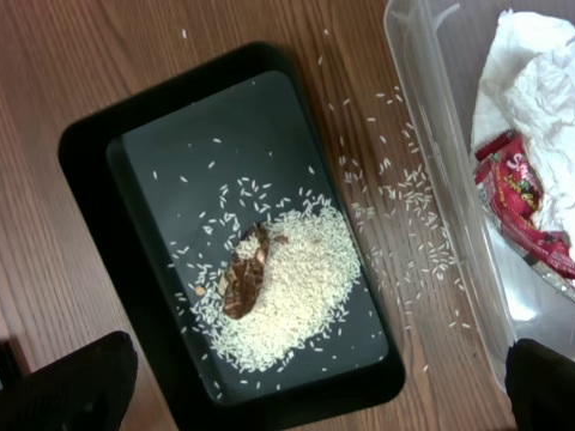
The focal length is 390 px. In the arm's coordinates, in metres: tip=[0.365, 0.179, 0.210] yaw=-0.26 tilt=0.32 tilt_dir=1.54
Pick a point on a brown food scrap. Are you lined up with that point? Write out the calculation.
Brown food scrap: at (246, 268)
Going straight down, the gripper lands at: (344, 222)
Error right in the picture ≈ -0.074 m
Error up in the picture ≈ -0.034 m
Picture right, in the arm's axes = (cos(yaw), sin(yaw)) = (cos(-0.26), sin(-0.26)) = (0.966, -0.257)
Picture up, in the arm's axes = (-sin(yaw), cos(yaw)) = (0.257, 0.966)
Move = error right × picture right + error up × picture up = -0.074 × (0.966, -0.257) + (-0.034) × (0.257, 0.966) = (-0.080, -0.014) m
Goal = tip + move = (0.365, 0.179) + (-0.080, -0.014) = (0.285, 0.165) m
Distance to move = √((-0.080)² + (-0.014)²) = 0.081 m
Lined up (within 0.02 m)? 0.081 ≥ 0.02, so no
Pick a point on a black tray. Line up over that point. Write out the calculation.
Black tray: at (232, 102)
Going straight down, the gripper lands at: (344, 222)
Error right in the picture ≈ -0.086 m
Error up in the picture ≈ 0.091 m
Picture right, in the arm's axes = (cos(yaw), sin(yaw)) = (cos(-0.26), sin(-0.26)) = (0.966, -0.257)
Picture up, in the arm's axes = (-sin(yaw), cos(yaw)) = (0.257, 0.966)
Move = error right × picture right + error up × picture up = -0.086 × (0.966, -0.257) + 0.091 × (0.257, 0.966) = (-0.060, 0.110) m
Goal = tip + move = (0.365, 0.179) + (-0.060, 0.110) = (0.305, 0.289) m
Distance to move = √((-0.060)² + 0.110²) = 0.125 m
Lined up before the move (within 0.02 m)? 0.125 ≥ 0.02, so no
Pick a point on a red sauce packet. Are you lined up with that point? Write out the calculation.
Red sauce packet: at (507, 183)
Going straight down, the gripper lands at: (344, 222)
Error right in the picture ≈ 0.111 m
Error up in the picture ≈ 0.034 m
Picture right, in the arm's axes = (cos(yaw), sin(yaw)) = (cos(-0.26), sin(-0.26)) = (0.966, -0.257)
Picture up, in the arm's axes = (-sin(yaw), cos(yaw)) = (0.257, 0.966)
Move = error right × picture right + error up × picture up = 0.111 × (0.966, -0.257) + 0.034 × (0.257, 0.966) = (0.116, 0.004) m
Goal = tip + move = (0.365, 0.179) + (0.116, 0.004) = (0.481, 0.183) m
Distance to move = √(0.116² + 0.004²) = 0.116 m
Lined up (within 0.02 m)? 0.116 ≥ 0.02, so no
